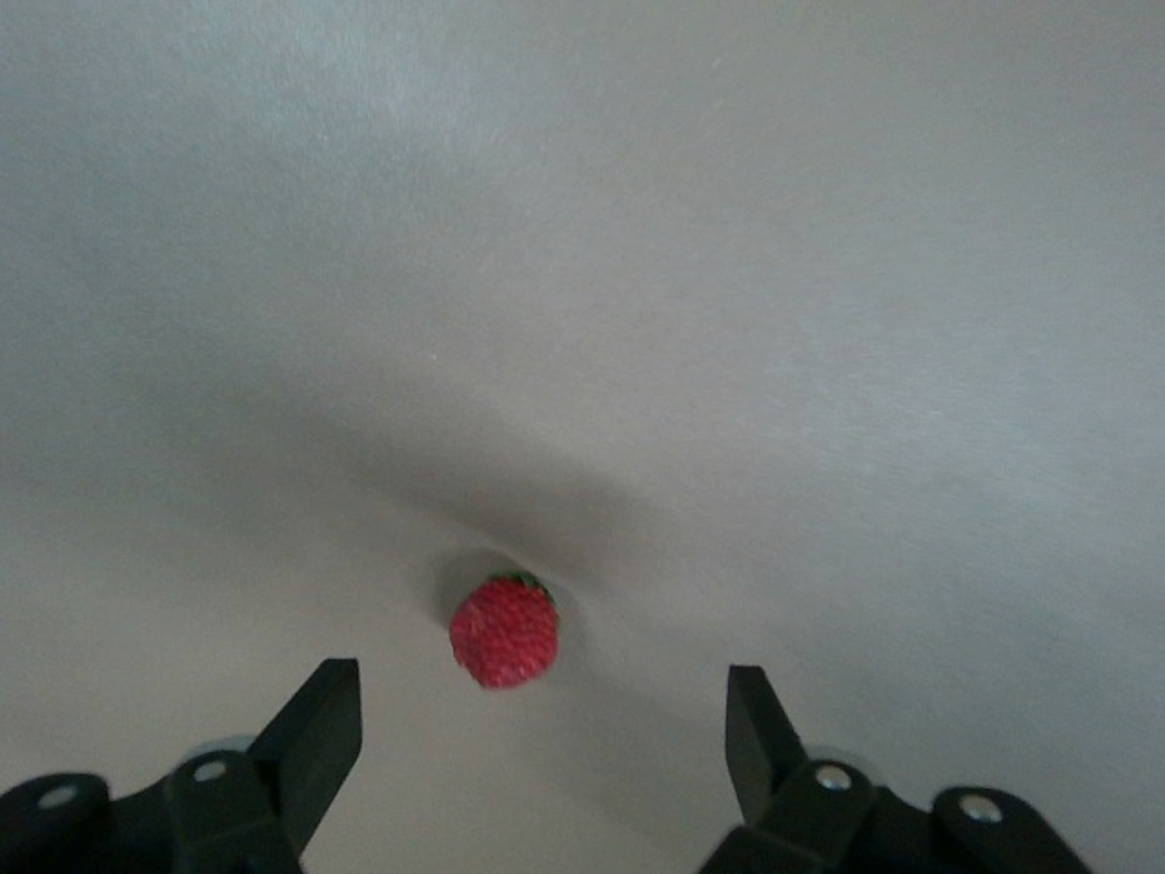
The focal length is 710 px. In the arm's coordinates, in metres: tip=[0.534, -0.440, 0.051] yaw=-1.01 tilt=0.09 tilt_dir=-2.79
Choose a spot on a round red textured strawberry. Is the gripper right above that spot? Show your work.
Round red textured strawberry: at (503, 629)
Spot straight below the gripper: (553, 646)
Error right in the picture ≈ -0.014 m
Error up in the picture ≈ 0.009 m
Picture right, in the arm's axes = (cos(yaw), sin(yaw)) = (cos(-1.01), sin(-1.01)) = (0.532, -0.847)
Picture up, in the arm's axes = (-sin(yaw), cos(yaw)) = (0.847, 0.532)
Move = error right × picture right + error up × picture up = -0.014 × (0.532, -0.847) + 0.009 × (0.847, 0.532) = (0.000, 0.017) m
New position = tip + move = (0.534, -0.440) + (0.000, 0.017) = (0.534, -0.423) m
Distance to move = √(0.000² + 0.017²) = 0.017 m
Lined up (within 0.02 m)? 0.017 < 0.02, so yes
